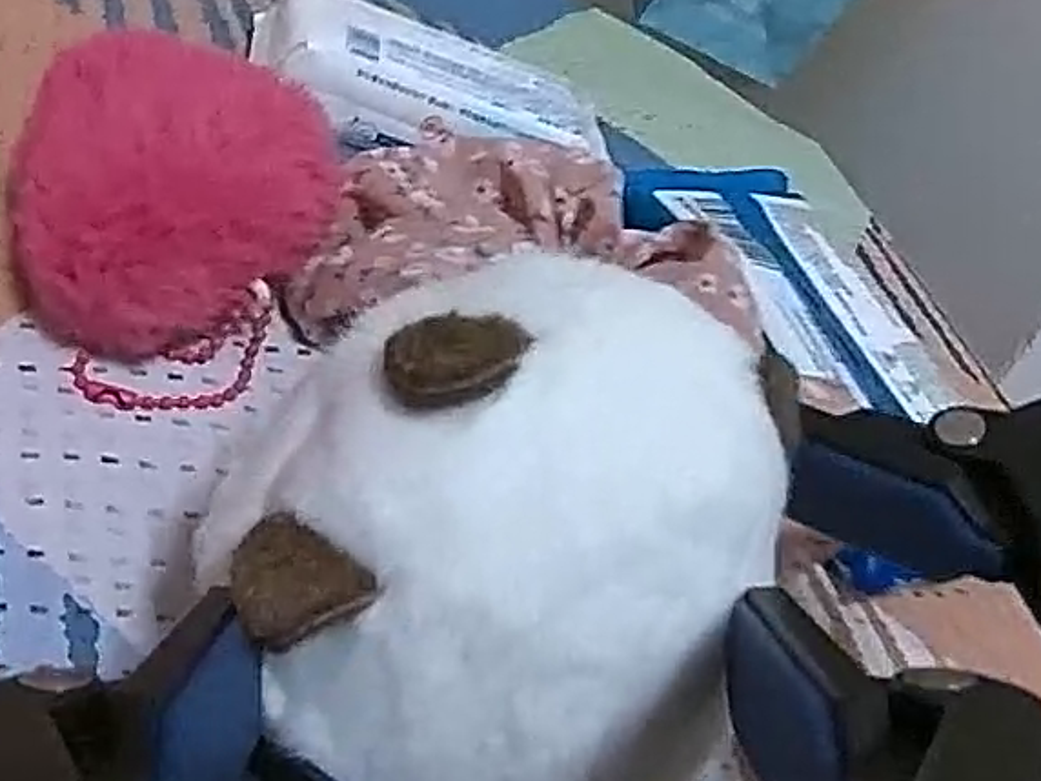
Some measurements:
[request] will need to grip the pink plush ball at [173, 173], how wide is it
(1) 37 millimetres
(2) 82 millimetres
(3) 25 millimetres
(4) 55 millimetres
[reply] 4
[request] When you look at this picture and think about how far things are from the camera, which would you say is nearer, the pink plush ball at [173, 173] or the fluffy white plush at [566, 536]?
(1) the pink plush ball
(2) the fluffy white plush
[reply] 2
